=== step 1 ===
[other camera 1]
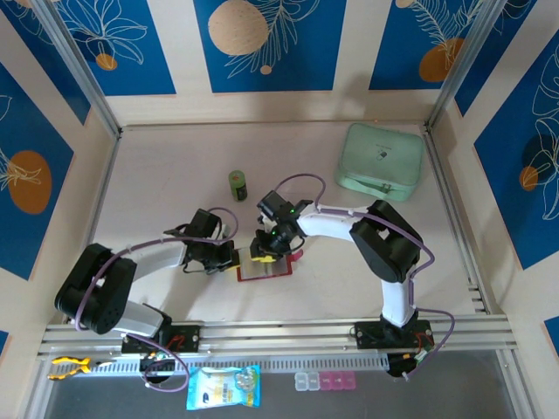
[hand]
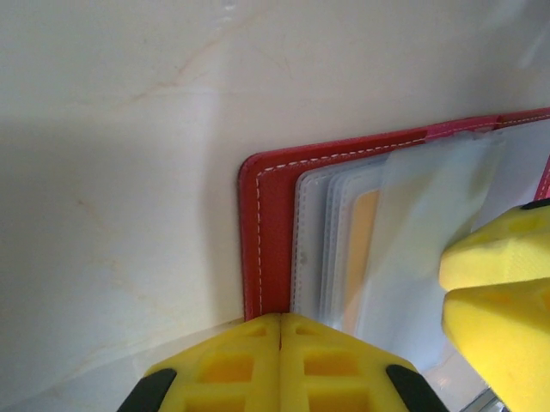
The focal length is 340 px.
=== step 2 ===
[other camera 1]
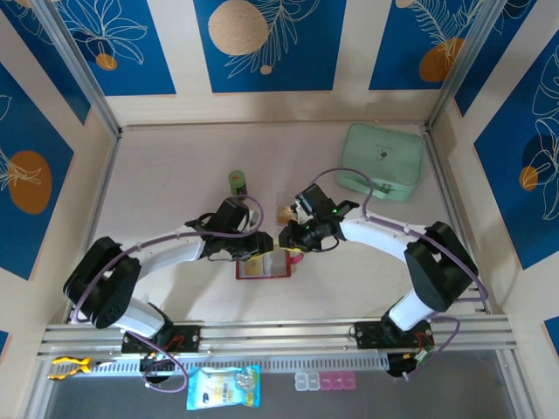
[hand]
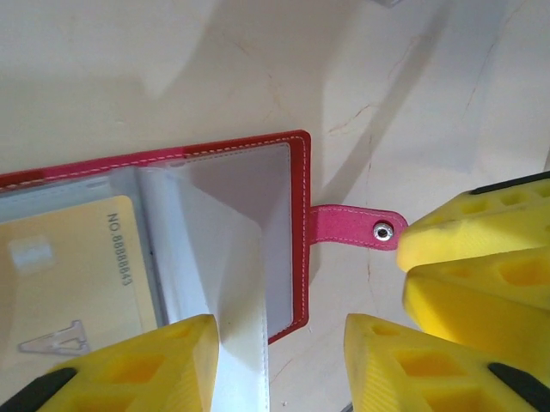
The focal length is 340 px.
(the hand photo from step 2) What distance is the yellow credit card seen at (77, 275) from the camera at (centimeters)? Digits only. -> 9.7
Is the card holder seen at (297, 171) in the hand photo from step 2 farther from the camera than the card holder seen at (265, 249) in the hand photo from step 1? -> Yep
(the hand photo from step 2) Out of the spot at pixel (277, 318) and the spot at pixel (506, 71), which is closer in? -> spot at pixel (277, 318)
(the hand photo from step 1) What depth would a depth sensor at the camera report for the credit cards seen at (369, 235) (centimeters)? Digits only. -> 9.5
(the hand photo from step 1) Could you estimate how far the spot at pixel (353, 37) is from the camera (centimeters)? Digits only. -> 7.5
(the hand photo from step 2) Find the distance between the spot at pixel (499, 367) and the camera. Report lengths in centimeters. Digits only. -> 6.2
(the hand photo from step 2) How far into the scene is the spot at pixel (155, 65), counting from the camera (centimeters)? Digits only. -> 10.6
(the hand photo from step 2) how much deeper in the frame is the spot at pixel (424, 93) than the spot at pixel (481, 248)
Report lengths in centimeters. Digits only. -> 10.3
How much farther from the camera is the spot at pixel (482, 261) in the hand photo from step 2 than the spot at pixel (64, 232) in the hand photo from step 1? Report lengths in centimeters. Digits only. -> 3.3
